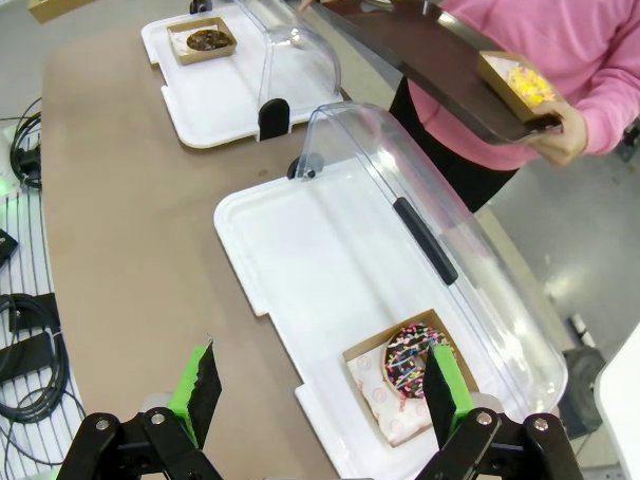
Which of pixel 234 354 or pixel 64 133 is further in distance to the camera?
pixel 64 133

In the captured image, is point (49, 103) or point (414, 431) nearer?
point (414, 431)

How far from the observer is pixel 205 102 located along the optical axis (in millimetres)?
647

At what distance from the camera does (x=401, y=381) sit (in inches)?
16.83

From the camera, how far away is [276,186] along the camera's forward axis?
55.1cm

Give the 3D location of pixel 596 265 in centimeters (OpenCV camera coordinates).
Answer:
(168.5, 14.8, 189.2)

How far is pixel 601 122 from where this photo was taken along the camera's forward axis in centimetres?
41.5

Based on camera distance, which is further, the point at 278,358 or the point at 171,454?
the point at 278,358

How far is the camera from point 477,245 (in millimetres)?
362

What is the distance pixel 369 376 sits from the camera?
0.44 metres

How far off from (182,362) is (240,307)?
0.339ft

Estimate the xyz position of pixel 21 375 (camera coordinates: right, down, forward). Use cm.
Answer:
(-50.6, 22.8, 47.4)

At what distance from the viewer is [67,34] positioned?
203.9cm

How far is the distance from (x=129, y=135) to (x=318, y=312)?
1.449 ft

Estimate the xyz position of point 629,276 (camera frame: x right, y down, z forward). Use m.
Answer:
(2.049, 0.226, 1.913)

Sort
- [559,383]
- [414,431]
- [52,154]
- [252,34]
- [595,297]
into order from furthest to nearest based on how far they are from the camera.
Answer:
[595,297]
[252,34]
[52,154]
[414,431]
[559,383]

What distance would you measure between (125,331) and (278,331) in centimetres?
20.0

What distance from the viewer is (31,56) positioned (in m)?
1.88

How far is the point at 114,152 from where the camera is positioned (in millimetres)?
568

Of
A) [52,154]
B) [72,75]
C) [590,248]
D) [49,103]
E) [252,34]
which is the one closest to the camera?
[52,154]

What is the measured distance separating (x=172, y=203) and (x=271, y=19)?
319mm

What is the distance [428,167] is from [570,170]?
251.9 centimetres

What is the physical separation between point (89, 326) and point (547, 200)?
94.40 inches
